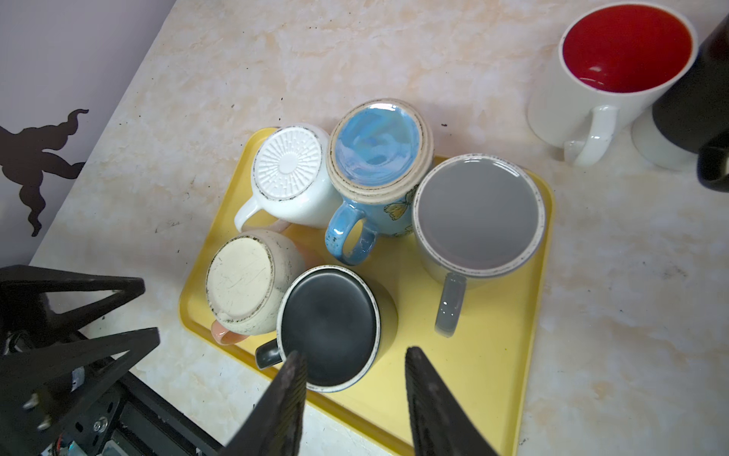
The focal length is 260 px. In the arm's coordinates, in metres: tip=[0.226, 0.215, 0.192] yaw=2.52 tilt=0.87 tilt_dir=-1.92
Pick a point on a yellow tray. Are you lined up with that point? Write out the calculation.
Yellow tray: pixel (479, 360)
Where the gripper would land if lowered straight down: (404, 334)
Gap right in the picture: about 0.066 m
Gap up in the picture: about -0.019 m
Picture right, in the arm's axes = (cos(yaw), sin(yaw)) = (cos(2.52), sin(2.52)) = (-0.813, 0.582)
Picture up, in the arm's axes = (-sin(yaw), cos(yaw)) = (-0.582, -0.813)
Move = gap right * picture right + gap up * picture up = 0.066 * (-0.813, 0.582) + (-0.019) * (-0.582, -0.813) = (-0.043, 0.054) m
New position = tip + move = (0.226, 0.215) + (-0.043, 0.054) = (0.183, 0.269) m
Length of the move = sqrt((-0.043)^2 + 0.054^2) = 0.069 m
Lined up (within 0.02 m)? 0.069 >= 0.02, so no
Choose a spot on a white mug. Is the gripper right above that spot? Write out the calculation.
White mug: pixel (626, 51)
Where the gripper would land if lowered straight down: (404, 334)
Gap right in the picture: about 0.218 m
Gap up in the picture: about 0.220 m
Picture right, in the arm's axes = (cos(yaw), sin(yaw)) = (cos(2.52), sin(2.52)) = (-0.813, 0.582)
Picture up, in the arm's axes = (-sin(yaw), cos(yaw)) = (-0.582, -0.813)
Move = gap right * picture right + gap up * picture up = 0.218 * (-0.813, 0.582) + 0.220 * (-0.582, -0.813) = (-0.305, -0.052) m
New position = tip + move = (0.226, 0.215) + (-0.305, -0.052) = (-0.079, 0.163) m
Length of the move = sqrt((-0.305)^2 + (-0.052)^2) = 0.309 m
Lined up (within 0.02 m)? 0.309 >= 0.02, so no
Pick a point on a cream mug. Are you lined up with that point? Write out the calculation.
Cream mug: pixel (259, 262)
Where the gripper would land if lowered straight down: (404, 334)
Gap right in the picture: about -0.108 m
Gap up in the picture: about 0.057 m
Picture right, in the arm's axes = (cos(yaw), sin(yaw)) = (cos(2.52), sin(2.52)) = (-0.813, 0.582)
Picture up, in the arm's axes = (-sin(yaw), cos(yaw)) = (-0.582, -0.813)
Move = gap right * picture right + gap up * picture up = -0.108 * (-0.813, 0.582) + 0.057 * (-0.582, -0.813) = (0.055, -0.109) m
New position = tip + move = (0.226, 0.215) + (0.055, -0.109) = (0.281, 0.106) m
Length of the move = sqrt(0.055^2 + (-0.109)^2) = 0.122 m
Lined up (within 0.02 m)? 0.122 >= 0.02, so no
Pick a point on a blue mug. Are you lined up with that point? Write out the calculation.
Blue mug: pixel (381, 143)
Where the gripper would land if lowered straight down: (404, 334)
Gap right in the picture: about 0.005 m (as if seen from straight overhead; perspective puts the point's pixel left of the landing spot)
Gap up in the picture: about 0.129 m
Picture right, in the arm's axes = (cos(yaw), sin(yaw)) = (cos(2.52), sin(2.52)) = (-0.813, 0.582)
Picture up, in the arm's axes = (-sin(yaw), cos(yaw)) = (-0.582, -0.813)
Move = gap right * picture right + gap up * picture up = 0.005 * (-0.813, 0.582) + 0.129 * (-0.582, -0.813) = (-0.079, -0.102) m
New position = tip + move = (0.226, 0.215) + (-0.079, -0.102) = (0.147, 0.113) m
Length of the move = sqrt((-0.079)^2 + (-0.102)^2) = 0.129 m
Lined up (within 0.02 m)? 0.129 >= 0.02, so no
